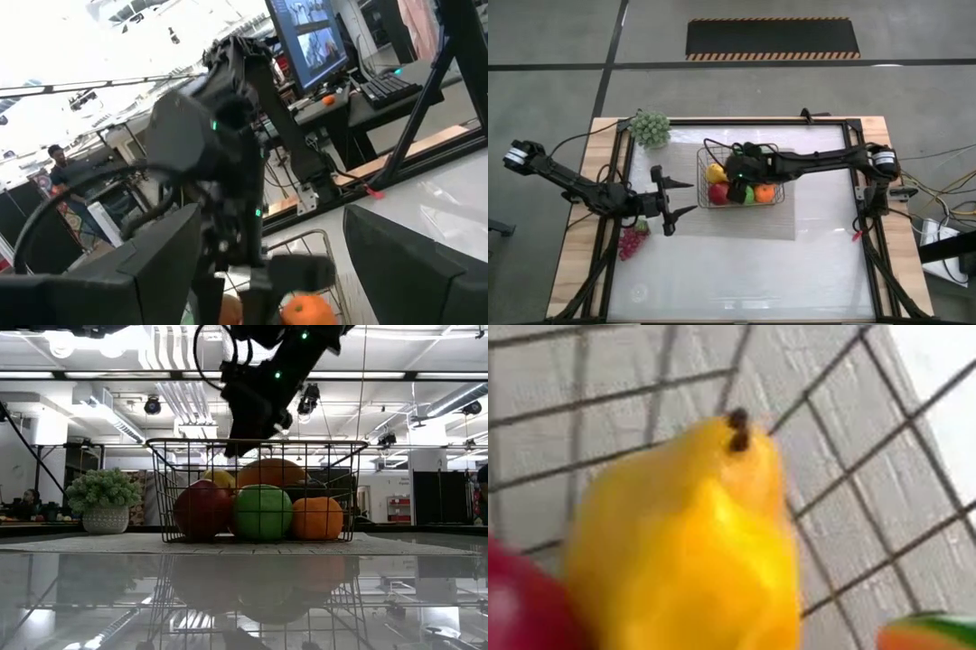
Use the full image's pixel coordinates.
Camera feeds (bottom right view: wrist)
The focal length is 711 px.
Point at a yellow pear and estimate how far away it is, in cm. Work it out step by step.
Pixel: (691, 601)
Edge pixels: (585, 626), (798, 583)
Size in the image = sqrt((798 - 585)**2 + (626 - 583)**2) = 217 px
True size ~ 4.7 cm
Depth = focal length * true size / size in the image = 711 * 4.7 / 217 = 15.4 cm
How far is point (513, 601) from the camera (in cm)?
15.8
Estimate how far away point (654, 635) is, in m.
0.141
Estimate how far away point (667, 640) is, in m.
0.142
